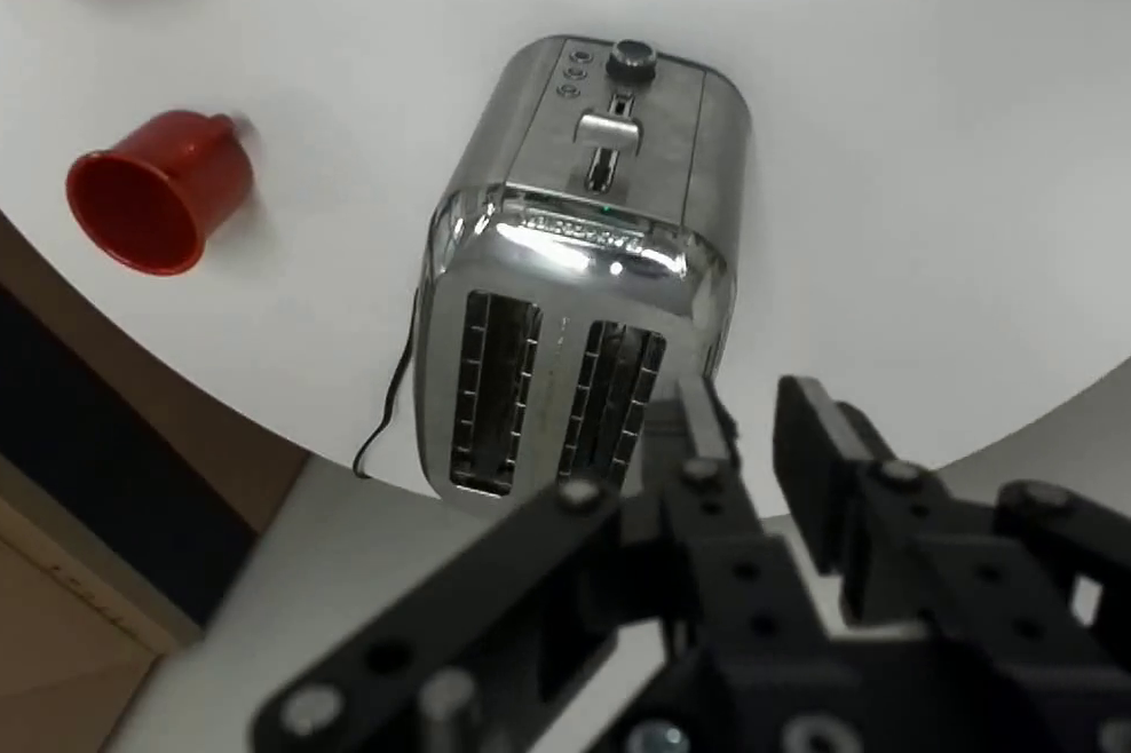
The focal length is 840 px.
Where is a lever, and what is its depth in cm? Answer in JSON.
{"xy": [607, 133], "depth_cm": 39.3}
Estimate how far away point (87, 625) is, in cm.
102.6
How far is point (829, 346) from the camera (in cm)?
59.3
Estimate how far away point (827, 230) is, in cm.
53.6
